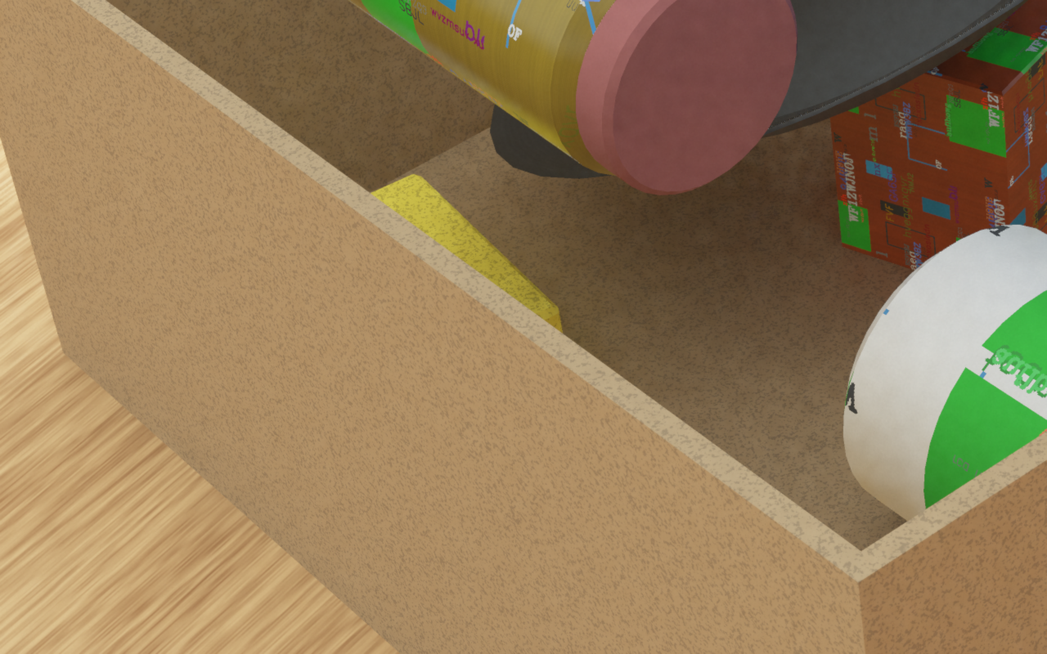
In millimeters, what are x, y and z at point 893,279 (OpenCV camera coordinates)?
(114, -15, 990)

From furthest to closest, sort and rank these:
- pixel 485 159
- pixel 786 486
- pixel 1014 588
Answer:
pixel 485 159, pixel 786 486, pixel 1014 588

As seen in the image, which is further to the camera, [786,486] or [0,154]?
[0,154]

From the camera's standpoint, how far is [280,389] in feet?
2.865

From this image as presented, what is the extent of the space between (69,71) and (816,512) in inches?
9.59

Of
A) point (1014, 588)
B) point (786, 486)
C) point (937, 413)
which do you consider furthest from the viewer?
point (786, 486)

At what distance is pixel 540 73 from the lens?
2.723 feet

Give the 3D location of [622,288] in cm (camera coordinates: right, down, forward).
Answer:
(3.1, -1.2, 100.4)

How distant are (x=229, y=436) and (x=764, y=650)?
0.269 metres

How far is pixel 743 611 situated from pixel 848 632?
0.041m

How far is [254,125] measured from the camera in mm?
804

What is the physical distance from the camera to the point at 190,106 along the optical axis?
82.8 cm

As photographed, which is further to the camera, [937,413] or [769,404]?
[769,404]

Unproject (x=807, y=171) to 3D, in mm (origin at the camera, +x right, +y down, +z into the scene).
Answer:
(92, -50, 1039)

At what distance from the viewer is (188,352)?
3.024ft

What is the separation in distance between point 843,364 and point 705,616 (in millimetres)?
257

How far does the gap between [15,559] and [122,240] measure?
0.337 feet

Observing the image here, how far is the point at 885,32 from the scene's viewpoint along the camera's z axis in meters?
0.927

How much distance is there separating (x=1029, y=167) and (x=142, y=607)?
0.291 metres

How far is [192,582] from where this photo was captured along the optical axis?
0.930m

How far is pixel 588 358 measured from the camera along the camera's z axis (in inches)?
28.13

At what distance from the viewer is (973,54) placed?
941 millimetres
